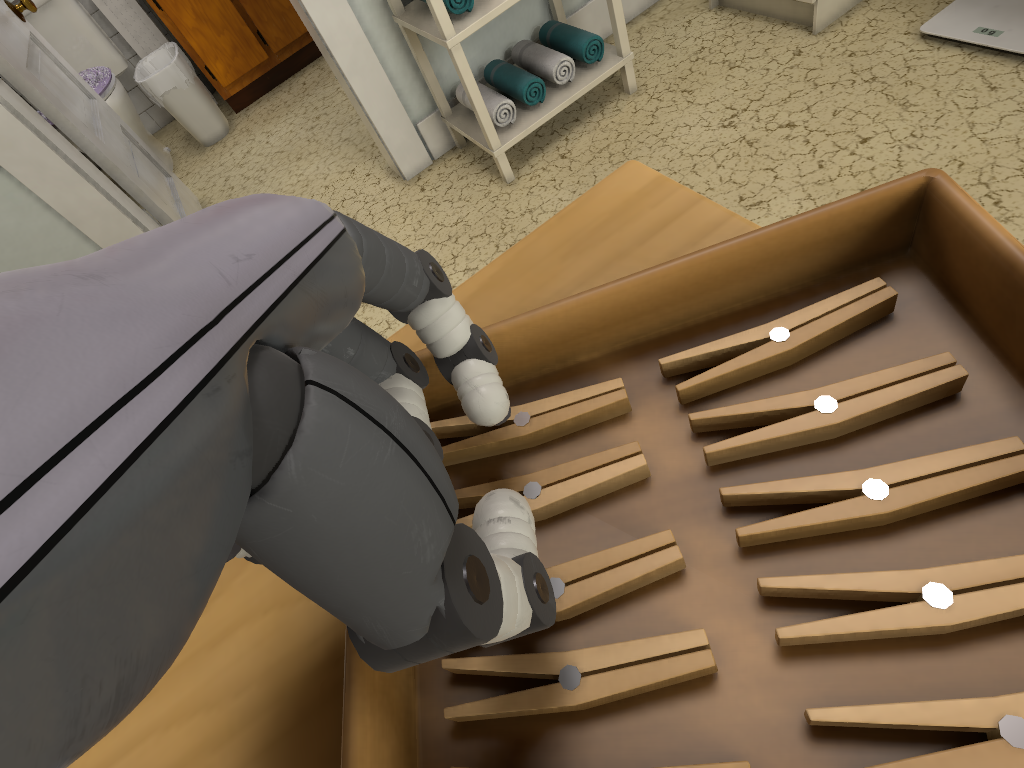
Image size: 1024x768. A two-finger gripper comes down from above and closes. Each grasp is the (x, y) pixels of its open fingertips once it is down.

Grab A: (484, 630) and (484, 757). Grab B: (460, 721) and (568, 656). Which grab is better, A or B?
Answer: A

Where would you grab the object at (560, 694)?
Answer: [[510, 765], [520, 622]]

